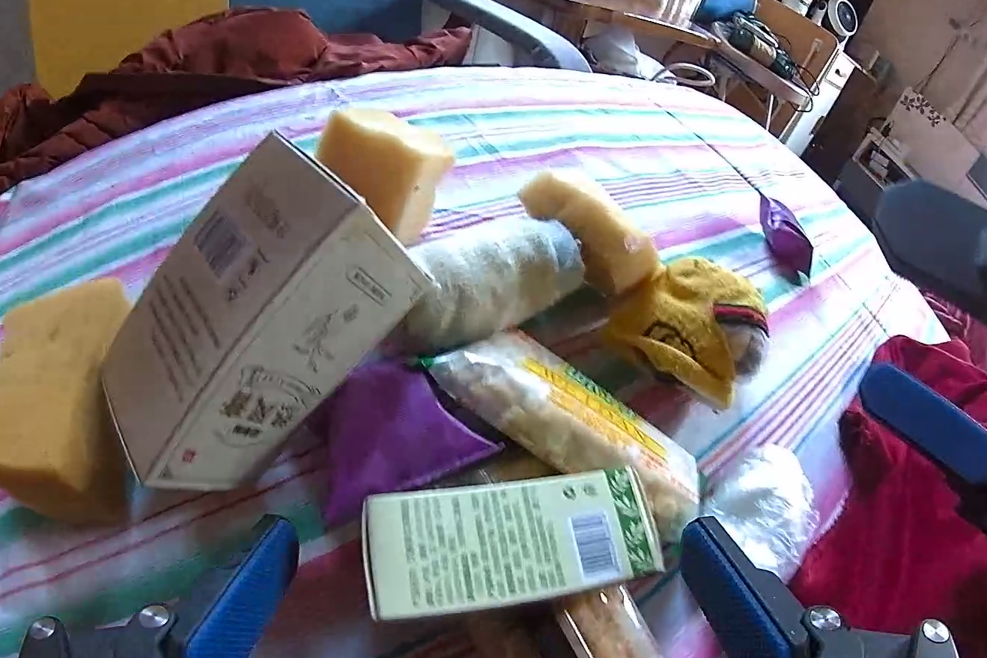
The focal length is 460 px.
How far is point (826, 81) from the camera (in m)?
1.26
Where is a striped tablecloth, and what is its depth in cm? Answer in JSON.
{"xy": [641, 159], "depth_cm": 33.1}
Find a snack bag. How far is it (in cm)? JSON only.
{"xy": [566, 421], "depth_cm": 14.6}
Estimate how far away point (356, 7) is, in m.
0.62
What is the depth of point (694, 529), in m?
0.10
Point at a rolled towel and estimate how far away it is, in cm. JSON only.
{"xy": [491, 286], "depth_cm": 15.9}
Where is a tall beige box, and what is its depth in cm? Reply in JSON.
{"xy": [259, 338], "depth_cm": 10.3}
